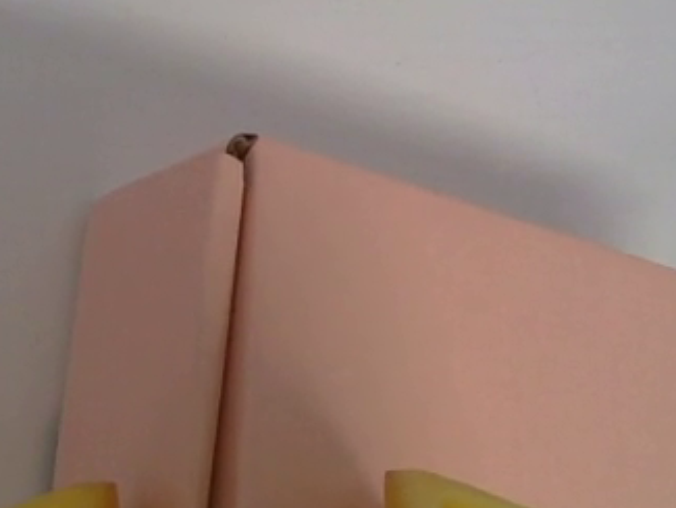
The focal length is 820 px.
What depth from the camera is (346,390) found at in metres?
0.091

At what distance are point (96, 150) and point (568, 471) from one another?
8.3 cm

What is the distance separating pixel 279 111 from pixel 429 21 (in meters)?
0.050

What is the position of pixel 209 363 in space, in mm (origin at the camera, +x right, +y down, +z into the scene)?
(-13, 11, 84)

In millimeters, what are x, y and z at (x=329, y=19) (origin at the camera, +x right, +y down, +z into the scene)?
(-2, -47, 164)

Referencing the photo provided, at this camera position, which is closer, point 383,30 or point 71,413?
point 71,413

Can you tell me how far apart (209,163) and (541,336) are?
0.051 meters

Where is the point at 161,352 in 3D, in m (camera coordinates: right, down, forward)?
(-0.020, 0.011, 0.090)

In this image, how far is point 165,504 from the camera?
0.269 ft

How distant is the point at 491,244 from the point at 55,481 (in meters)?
0.068

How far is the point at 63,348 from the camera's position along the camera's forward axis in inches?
4.79

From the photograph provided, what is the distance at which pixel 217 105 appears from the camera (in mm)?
145

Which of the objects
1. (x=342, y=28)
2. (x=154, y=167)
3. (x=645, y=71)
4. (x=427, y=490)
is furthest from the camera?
(x=645, y=71)

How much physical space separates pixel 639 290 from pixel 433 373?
4.3cm

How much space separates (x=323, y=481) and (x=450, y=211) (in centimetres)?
3.9

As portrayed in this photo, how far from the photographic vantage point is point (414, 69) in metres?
0.179

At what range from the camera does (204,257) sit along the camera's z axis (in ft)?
0.286

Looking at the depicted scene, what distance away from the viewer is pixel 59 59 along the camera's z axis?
12.5cm

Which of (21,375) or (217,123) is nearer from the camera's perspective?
(21,375)

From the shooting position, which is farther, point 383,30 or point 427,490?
point 383,30

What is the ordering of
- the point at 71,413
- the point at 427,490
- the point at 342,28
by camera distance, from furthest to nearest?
the point at 342,28, the point at 71,413, the point at 427,490

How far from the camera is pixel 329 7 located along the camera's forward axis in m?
0.165

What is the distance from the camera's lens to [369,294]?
0.097 m
